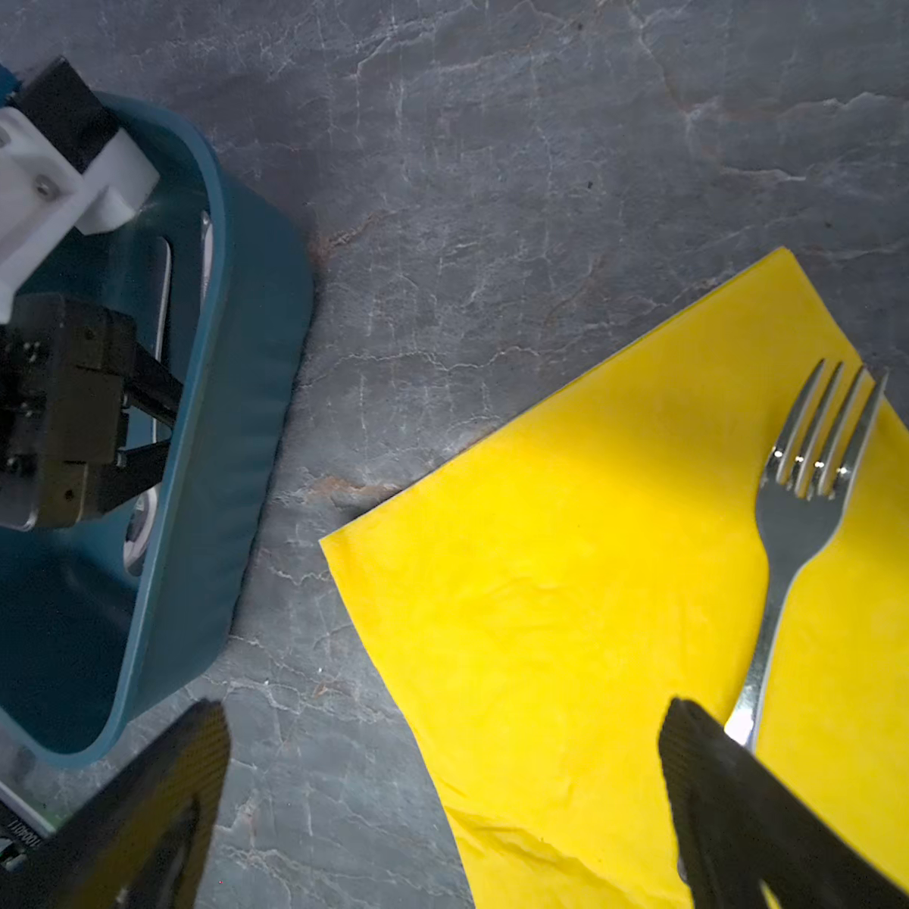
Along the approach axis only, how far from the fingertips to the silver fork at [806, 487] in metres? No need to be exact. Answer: 0.07 m.
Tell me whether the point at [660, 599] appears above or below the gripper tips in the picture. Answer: Above.
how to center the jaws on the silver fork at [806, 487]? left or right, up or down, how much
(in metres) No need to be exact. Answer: 0.11 m right, 0.00 m up.
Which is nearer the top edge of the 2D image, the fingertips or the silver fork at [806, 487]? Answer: The silver fork at [806, 487].
